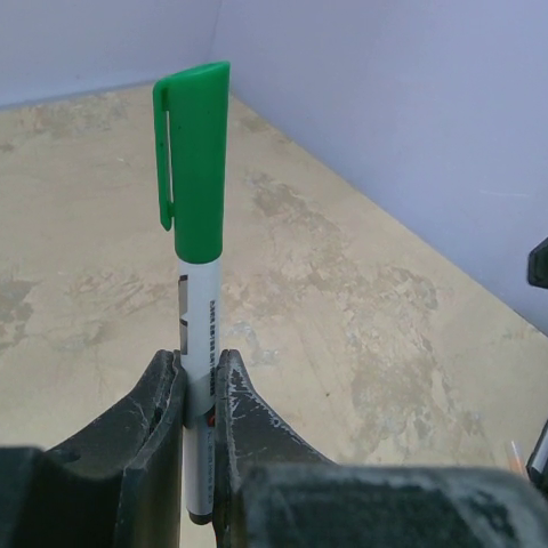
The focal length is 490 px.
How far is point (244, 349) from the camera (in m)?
0.476
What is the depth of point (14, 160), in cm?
56.3
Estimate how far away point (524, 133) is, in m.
0.591
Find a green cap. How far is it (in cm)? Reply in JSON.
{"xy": [191, 94], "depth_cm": 9.3}
